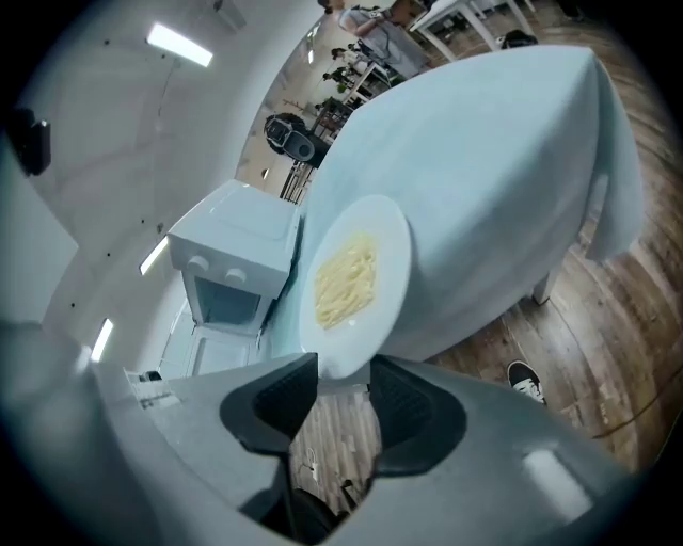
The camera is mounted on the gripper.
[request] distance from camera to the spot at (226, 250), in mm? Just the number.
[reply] 252
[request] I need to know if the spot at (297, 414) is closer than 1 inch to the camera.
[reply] nope
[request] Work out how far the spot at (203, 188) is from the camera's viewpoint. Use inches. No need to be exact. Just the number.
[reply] 108
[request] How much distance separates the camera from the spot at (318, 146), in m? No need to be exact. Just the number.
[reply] 1.66
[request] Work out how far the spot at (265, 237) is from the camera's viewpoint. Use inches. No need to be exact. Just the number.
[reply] 13
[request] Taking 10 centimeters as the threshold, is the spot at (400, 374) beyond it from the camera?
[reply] nope
